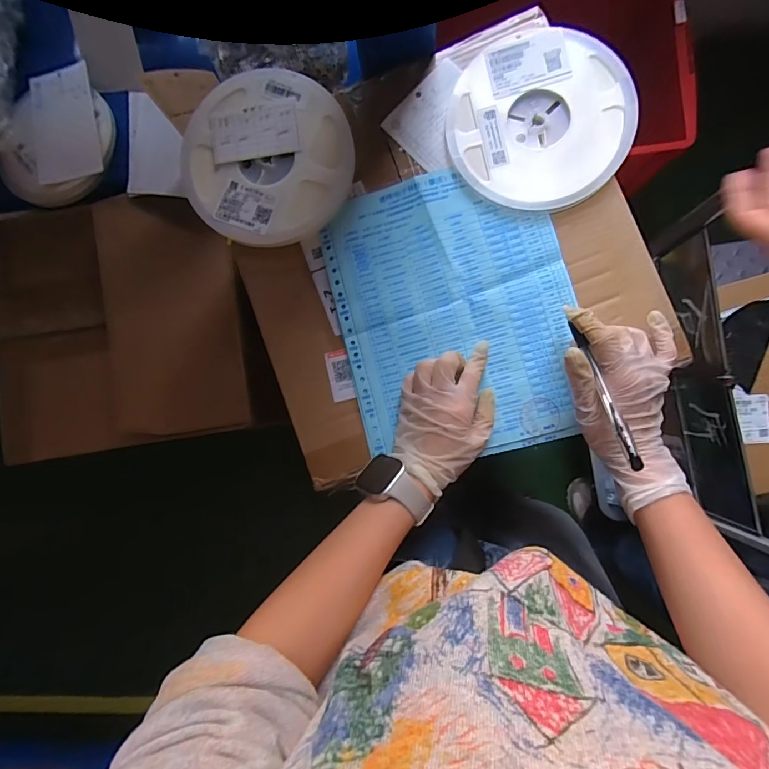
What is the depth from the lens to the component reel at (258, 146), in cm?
43.1
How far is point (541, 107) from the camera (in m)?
0.40
